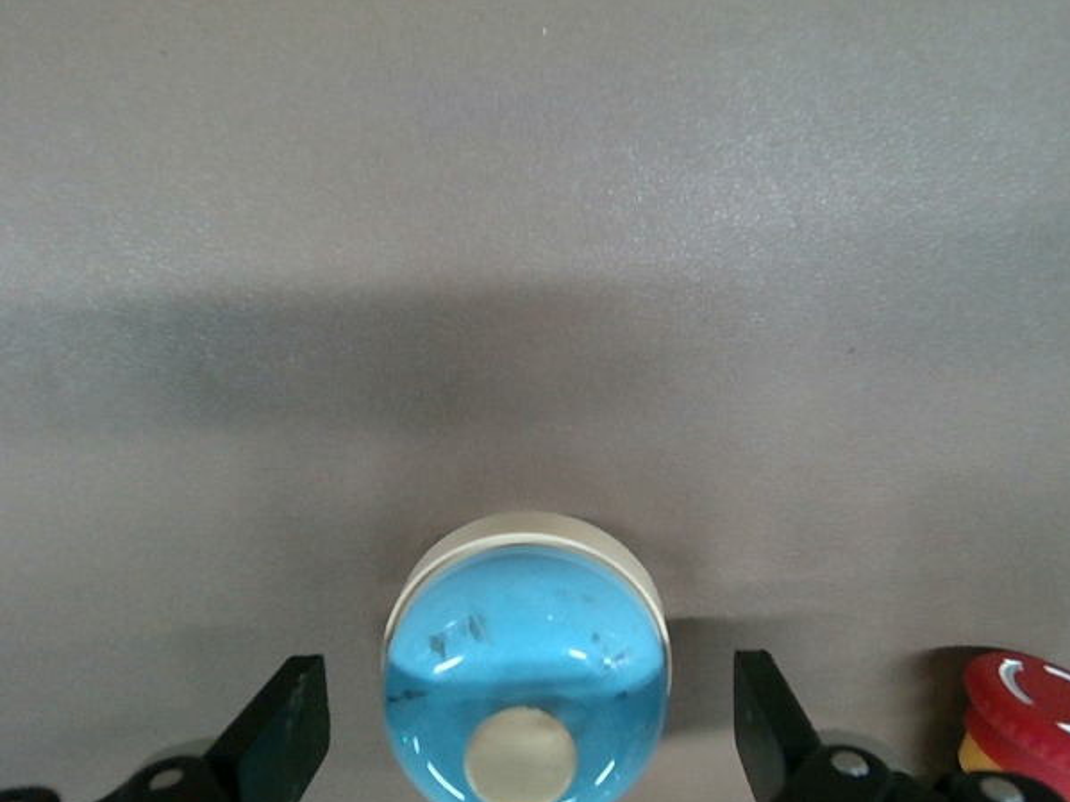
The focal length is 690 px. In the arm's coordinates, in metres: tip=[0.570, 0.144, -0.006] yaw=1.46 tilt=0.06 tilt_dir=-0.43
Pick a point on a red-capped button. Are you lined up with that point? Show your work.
Red-capped button: at (1054, 727)
Going straight down, the gripper lands at: (530, 665)
Gap right in the picture ≈ 0.107 m
Gap up in the picture ≈ 0.001 m
Picture right, in the arm's axes = (cos(yaw), sin(yaw)) = (cos(1.46), sin(1.46)) = (0.111, 0.994)
Picture up, in the arm's axes = (-sin(yaw), cos(yaw)) = (-0.994, 0.111)
Move = gap right · picture right + gap up · picture up = 0.107 · (0.111, 0.994) + 0.001 · (-0.994, 0.111) = (0.011, 0.106) m
New position = tip + move = (0.570, 0.144) + (0.011, 0.106) = (0.581, 0.250) m
Distance to move = √(0.011² + 0.106²) = 0.107 m
Lined up (within 0.02 m)? 0.107 ≥ 0.02, so no
